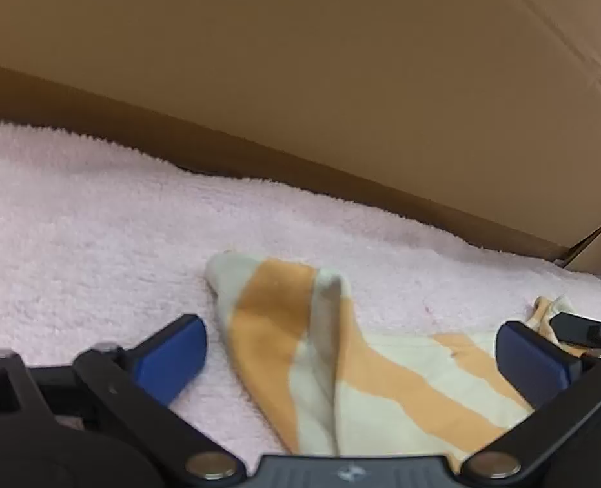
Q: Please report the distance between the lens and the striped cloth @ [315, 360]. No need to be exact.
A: 16 cm
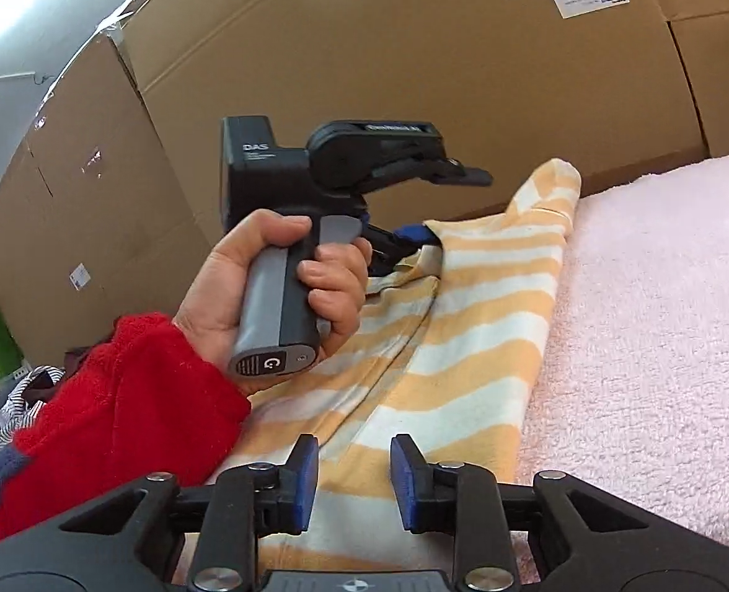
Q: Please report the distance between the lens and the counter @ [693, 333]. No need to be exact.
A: 14 cm
